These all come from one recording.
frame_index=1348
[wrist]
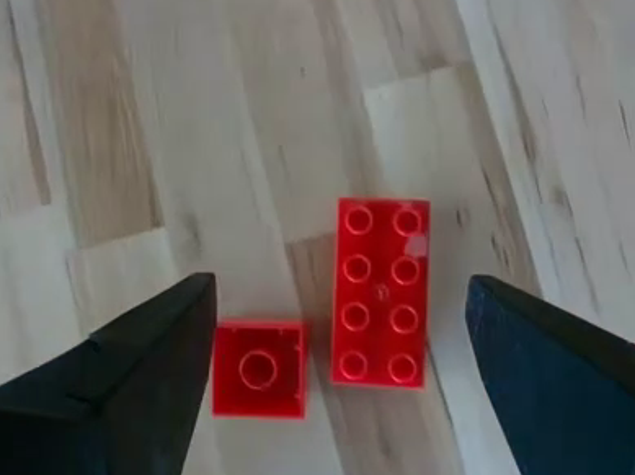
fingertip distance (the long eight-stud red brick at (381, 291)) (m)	0.070
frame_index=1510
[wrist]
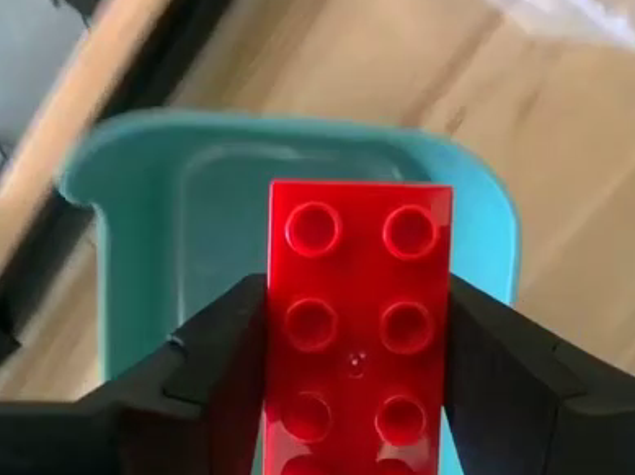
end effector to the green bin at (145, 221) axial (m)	0.120
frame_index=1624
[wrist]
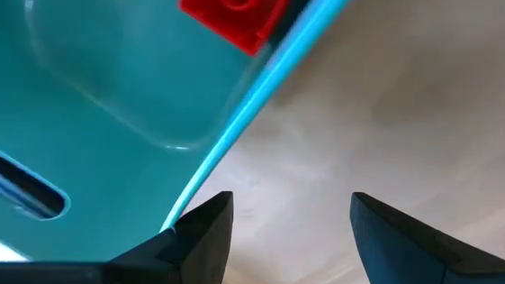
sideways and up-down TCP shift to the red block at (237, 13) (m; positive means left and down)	0.023, -0.069
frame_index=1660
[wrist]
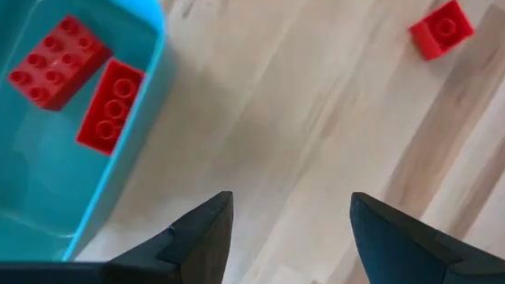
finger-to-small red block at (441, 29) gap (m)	0.206
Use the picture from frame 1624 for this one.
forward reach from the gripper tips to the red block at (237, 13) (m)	0.032
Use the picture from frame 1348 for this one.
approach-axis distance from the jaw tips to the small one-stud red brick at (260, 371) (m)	0.054
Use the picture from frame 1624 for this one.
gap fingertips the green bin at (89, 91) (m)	0.135
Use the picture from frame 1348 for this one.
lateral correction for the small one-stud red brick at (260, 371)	left
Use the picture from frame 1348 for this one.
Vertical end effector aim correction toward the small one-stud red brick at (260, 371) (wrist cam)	down
